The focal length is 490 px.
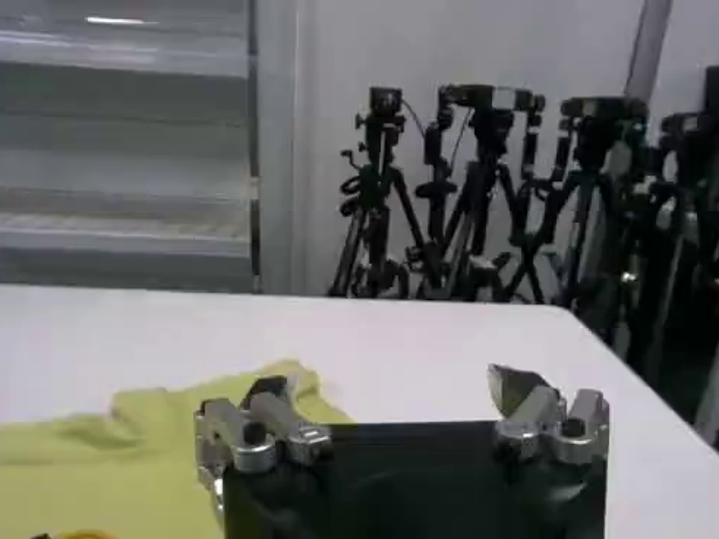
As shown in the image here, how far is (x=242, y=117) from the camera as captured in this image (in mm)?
1348

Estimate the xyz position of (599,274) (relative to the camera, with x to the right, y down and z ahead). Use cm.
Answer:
(60.3, 1.2, 118.0)

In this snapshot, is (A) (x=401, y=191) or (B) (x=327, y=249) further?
(B) (x=327, y=249)

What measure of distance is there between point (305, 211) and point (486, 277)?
64.9 cm

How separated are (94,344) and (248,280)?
938 mm

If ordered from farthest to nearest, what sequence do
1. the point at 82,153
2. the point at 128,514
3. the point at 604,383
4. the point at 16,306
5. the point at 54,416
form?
the point at 82,153 → the point at 16,306 → the point at 604,383 → the point at 54,416 → the point at 128,514

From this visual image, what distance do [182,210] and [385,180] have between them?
564 millimetres

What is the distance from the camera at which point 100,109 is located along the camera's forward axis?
1337 millimetres

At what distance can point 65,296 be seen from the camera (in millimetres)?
585

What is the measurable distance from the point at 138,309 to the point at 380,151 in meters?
0.634

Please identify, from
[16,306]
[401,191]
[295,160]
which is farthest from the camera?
[295,160]

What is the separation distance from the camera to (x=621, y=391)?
1.403 feet

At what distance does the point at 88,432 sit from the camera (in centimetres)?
34.3

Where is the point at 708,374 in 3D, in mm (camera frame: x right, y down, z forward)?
(944, 283, 1246)

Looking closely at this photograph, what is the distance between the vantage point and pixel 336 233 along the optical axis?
5.341ft

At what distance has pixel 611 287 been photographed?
3.766ft

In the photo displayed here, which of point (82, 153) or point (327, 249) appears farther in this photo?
point (327, 249)

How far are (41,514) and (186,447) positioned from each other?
0.280 feet

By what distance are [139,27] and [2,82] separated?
0.385 m

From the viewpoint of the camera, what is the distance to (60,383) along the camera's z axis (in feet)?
1.352

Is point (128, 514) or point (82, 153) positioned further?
point (82, 153)

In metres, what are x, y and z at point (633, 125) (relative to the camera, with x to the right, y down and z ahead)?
(0.592, -0.312, 1.015)

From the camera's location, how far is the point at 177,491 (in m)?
0.300
